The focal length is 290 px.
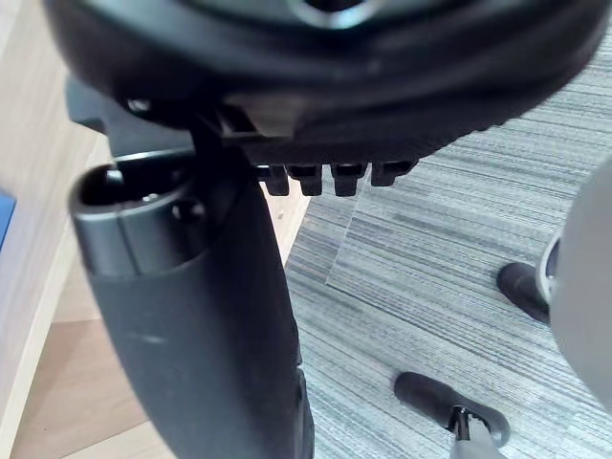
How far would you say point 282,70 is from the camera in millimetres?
40

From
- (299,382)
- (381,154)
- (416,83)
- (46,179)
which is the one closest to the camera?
(416,83)

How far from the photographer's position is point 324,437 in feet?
1.980

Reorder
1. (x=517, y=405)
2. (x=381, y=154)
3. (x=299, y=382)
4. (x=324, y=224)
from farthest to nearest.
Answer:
(x=324, y=224) > (x=517, y=405) > (x=299, y=382) > (x=381, y=154)

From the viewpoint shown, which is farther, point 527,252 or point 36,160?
point 527,252

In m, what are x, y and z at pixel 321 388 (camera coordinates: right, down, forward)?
(0.020, 0.333, 0.622)

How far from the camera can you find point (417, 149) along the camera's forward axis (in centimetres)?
6.6

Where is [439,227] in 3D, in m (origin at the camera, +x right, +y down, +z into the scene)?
(0.255, -0.015, 0.577)

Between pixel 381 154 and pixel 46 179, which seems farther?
pixel 46 179

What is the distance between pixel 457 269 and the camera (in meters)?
0.552

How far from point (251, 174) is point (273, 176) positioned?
0.139ft

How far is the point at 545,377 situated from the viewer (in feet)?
1.553

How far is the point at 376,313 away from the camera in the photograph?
1.972 feet

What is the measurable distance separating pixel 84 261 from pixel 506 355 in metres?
0.623

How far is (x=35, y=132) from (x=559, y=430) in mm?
870

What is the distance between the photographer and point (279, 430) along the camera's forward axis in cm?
7.6

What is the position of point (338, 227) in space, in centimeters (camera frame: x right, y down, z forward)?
(6.2, -1.7, 66.6)

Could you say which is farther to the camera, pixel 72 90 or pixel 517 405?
pixel 517 405

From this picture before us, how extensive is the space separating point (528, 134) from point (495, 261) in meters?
0.249

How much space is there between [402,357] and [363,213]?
1.003 ft

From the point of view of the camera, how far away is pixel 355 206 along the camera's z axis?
2.162ft

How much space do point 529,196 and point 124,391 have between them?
0.816 m

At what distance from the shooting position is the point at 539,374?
0.477 meters
